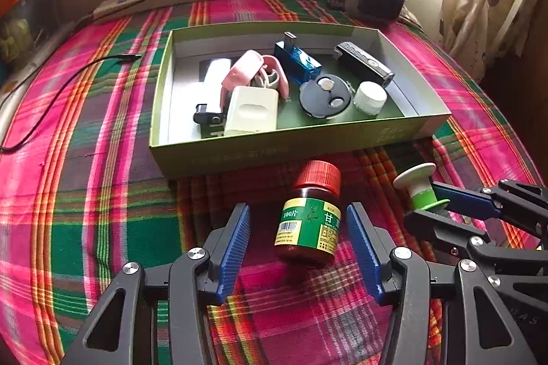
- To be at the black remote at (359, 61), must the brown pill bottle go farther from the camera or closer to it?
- Farther
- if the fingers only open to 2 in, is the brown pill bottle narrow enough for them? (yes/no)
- Yes
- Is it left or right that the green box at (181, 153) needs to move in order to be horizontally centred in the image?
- Right
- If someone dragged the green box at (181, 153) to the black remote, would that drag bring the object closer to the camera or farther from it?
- Farther
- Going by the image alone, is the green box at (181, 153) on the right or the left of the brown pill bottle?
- Left
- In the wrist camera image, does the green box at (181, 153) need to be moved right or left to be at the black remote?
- Right
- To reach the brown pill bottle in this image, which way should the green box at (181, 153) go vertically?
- Down
